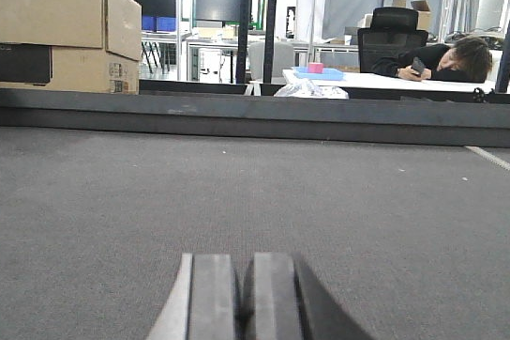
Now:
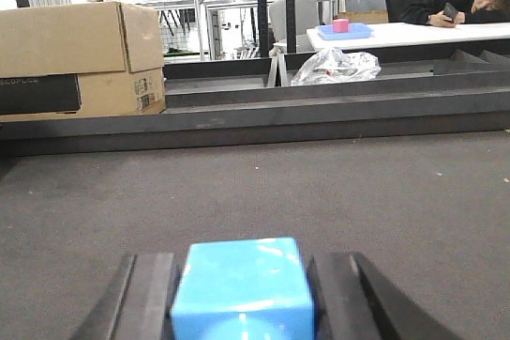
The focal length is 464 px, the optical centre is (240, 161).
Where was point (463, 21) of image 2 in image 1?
[429, 77]
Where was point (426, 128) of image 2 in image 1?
[391, 136]
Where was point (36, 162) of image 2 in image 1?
out of view
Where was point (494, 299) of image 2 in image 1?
[450, 259]
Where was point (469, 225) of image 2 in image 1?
[428, 207]
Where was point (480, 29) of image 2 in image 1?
[444, 85]
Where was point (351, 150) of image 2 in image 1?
[318, 147]
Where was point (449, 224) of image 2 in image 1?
[409, 204]
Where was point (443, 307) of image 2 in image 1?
[400, 262]
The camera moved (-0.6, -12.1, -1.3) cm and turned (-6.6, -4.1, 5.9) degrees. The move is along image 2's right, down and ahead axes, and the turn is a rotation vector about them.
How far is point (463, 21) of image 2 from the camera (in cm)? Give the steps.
Match in image 1: (429, 77)
Lens distortion: small
Corrected for the turn = (429, 77) rotated by (6.6, 4.1, -5.9) degrees = (462, -6)
Disparity in y = -6 - 21 = -27 px
Pixels from centre = -6 - 161 = -167 px
Depth = (focal length · move down - pixels from centre · move ahead) / disparity = (464 · (-12.1) - (-167) · (-1.3)) / (-27) = (-5614.4 - 217.1) / (-27) = -5831.5 / (-27) = 216.0 cm
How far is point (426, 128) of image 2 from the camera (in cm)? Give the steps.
Match in image 1: (391, 136)
Lens distortion: small
Corrected for the turn = (391, 136) rotated by (6.6, 4.1, -5.9) degrees = (425, 63)
Disparity in y = 63 - 128 = -65 px
Pixels from centre = 63 - 161 = -98 px
Depth = (focal length · move down - pixels from centre · move ahead) / disparity = (464 · (-12.1) - (-98) · (-1.3)) / (-65) = (-5614.4 - 127.4) / (-65) = -5741.8 / (-65) = 88.3 cm
